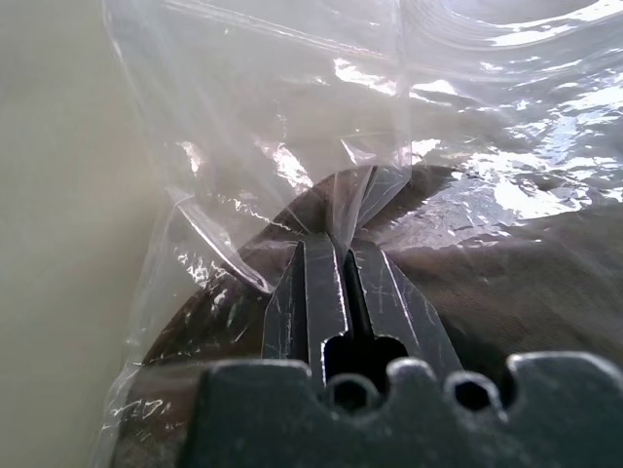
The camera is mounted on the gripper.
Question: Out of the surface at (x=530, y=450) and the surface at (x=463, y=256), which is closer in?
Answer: surface at (x=530, y=450)

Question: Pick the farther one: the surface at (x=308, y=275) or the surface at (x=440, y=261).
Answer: surface at (x=440, y=261)

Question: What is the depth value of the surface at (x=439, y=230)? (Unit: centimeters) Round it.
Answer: 11

